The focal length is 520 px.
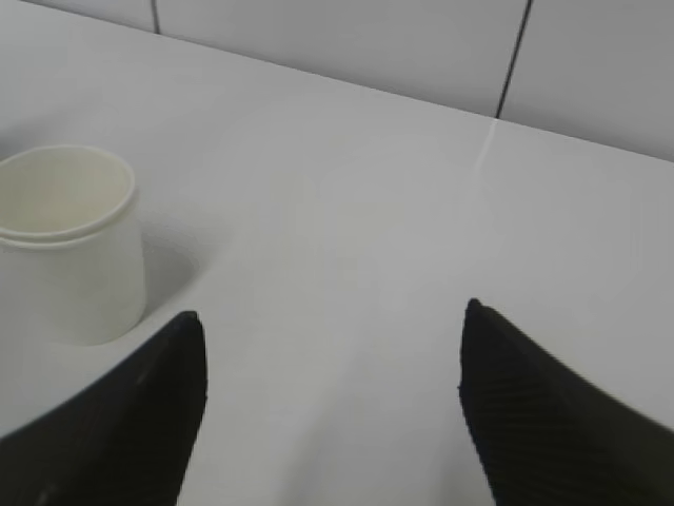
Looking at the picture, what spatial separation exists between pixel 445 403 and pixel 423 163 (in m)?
0.240

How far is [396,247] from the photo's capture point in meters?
0.370

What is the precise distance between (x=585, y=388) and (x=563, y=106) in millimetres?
497

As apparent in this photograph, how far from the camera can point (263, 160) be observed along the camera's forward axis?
1.498 ft

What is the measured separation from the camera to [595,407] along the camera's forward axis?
0.079 meters

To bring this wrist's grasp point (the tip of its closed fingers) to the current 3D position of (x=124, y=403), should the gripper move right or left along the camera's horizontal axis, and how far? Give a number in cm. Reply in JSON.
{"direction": "left", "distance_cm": 3.2}

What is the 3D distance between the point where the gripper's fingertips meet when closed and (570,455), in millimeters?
59

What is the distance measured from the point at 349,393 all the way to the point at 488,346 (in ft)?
0.610

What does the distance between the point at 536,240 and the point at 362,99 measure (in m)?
0.261

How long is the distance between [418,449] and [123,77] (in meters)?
0.513

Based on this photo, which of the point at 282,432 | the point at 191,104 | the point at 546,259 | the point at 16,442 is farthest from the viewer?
the point at 191,104

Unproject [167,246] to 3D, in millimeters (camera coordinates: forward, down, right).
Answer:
(364, 9, -120)

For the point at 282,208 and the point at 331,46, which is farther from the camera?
the point at 331,46

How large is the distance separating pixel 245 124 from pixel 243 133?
0.055ft

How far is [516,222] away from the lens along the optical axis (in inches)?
15.53

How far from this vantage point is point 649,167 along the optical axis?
0.460 meters

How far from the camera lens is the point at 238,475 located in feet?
0.795

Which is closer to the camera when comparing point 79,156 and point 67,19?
point 79,156

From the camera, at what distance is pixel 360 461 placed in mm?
249

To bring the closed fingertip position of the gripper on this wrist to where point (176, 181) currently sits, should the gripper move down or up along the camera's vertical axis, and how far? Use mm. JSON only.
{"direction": "up", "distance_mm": 68}

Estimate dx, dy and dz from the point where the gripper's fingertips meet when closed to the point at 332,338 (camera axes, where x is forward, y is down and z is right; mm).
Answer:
(184, 37, -3)

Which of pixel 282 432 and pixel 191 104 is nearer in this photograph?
pixel 282 432

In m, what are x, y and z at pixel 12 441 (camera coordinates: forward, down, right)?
(0.070, 0.028, -0.044)

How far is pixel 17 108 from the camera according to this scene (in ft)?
1.673

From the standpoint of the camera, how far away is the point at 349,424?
26.3 cm

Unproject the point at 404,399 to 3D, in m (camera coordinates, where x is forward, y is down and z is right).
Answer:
(0.275, 0.087, 0.035)

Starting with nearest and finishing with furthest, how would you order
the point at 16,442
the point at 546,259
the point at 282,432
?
the point at 16,442, the point at 282,432, the point at 546,259
